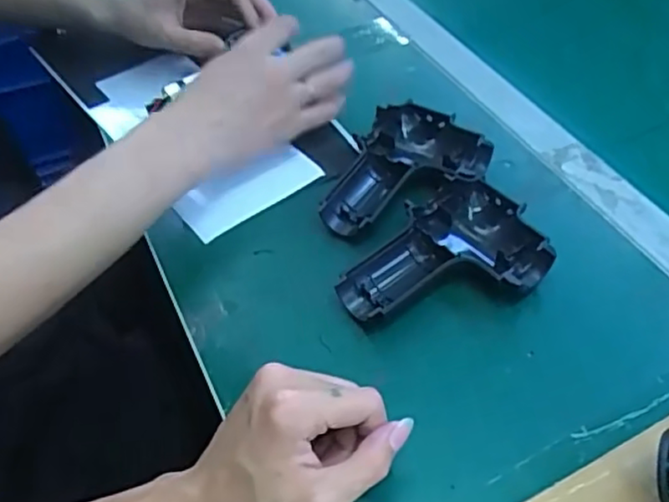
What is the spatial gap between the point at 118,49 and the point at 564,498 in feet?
1.774

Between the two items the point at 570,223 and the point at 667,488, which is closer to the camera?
the point at 667,488

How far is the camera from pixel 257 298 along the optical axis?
1.493 ft

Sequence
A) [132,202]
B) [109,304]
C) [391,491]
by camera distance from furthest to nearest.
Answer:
[109,304], [132,202], [391,491]

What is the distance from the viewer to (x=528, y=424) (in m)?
0.369

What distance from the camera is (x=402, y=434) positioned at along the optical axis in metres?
0.332

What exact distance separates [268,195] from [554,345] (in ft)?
0.776

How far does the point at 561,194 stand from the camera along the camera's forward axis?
0.497 m

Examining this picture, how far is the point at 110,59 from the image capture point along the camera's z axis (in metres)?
0.643

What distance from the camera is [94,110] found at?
59.8cm

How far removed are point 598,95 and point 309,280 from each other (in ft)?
2.731

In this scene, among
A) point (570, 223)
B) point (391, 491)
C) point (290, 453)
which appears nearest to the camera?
point (290, 453)

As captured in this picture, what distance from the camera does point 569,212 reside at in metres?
0.479

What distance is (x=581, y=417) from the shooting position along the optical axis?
368mm

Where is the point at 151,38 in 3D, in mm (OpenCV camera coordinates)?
(-165, -194, 616)

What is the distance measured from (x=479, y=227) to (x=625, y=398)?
0.505 feet

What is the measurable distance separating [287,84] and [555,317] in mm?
260

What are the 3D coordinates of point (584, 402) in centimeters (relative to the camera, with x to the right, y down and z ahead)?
(14.6, 8.9, 37.5)

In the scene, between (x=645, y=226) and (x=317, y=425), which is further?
(x=645, y=226)

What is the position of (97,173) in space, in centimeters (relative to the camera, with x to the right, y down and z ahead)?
(-15.0, -4.9, 43.6)

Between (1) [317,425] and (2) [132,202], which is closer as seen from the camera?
(1) [317,425]

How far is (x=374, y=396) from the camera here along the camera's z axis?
0.332 m

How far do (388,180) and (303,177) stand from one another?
0.219 ft
